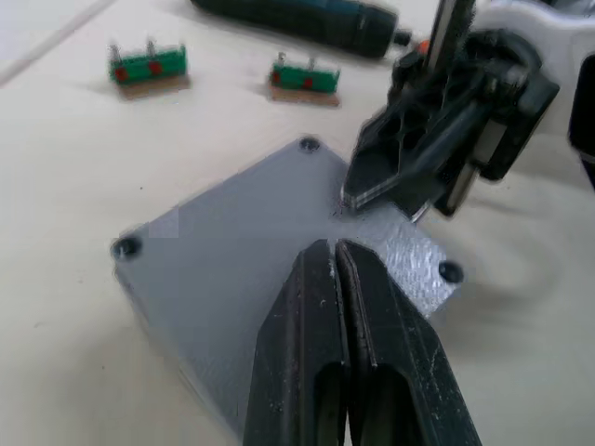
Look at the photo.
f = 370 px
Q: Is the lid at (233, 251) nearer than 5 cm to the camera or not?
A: No.
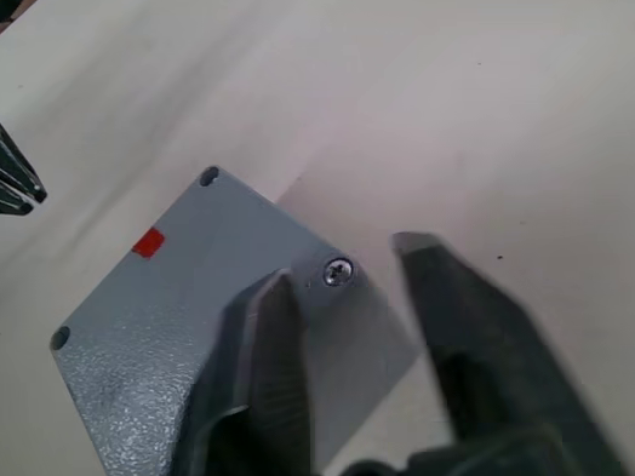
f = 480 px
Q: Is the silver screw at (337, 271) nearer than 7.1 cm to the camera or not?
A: No.
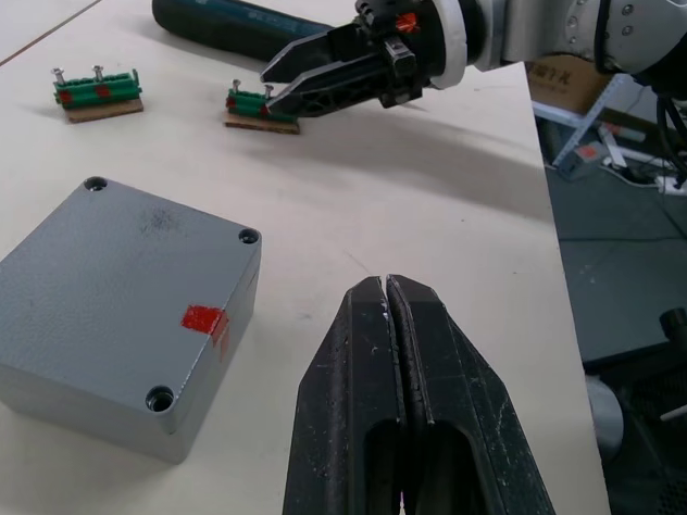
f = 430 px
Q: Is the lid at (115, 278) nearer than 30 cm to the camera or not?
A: Yes.
